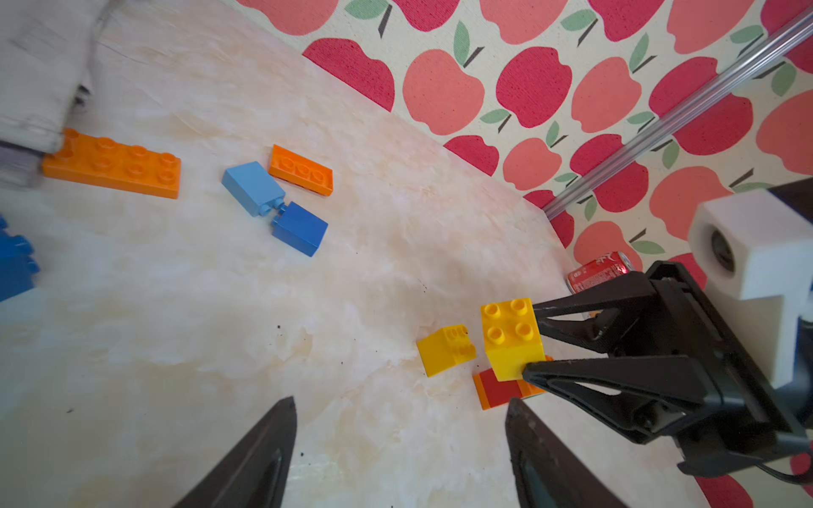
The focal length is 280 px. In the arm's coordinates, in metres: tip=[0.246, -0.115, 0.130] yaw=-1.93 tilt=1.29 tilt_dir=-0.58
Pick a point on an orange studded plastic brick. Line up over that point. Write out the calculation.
Orange studded plastic brick: pixel (94, 161)
Spot straight below the gripper: (275, 461)
Gap right in the image ≈ -0.160 m
Gap up in the image ≈ 0.132 m
Image right, in the arm's axes = (cos(yaw), sin(yaw)) = (cos(-1.93), sin(-1.93)) = (-0.352, -0.936)
Image up, in the arm's axes = (-sin(yaw), cos(yaw)) = (0.936, -0.352)
Move = gap right × image right + gap up × image up = -0.160 × (-0.352, -0.936) + 0.132 × (0.936, -0.352) = (0.180, 0.103) m
Target = tip + move = (0.246, -0.115) + (0.180, 0.103) = (0.426, -0.012) m
Distance to move = √(0.180² + 0.103²) = 0.207 m
Lined up before the move (within 0.02 m)? 0.207 ≥ 0.02, so no
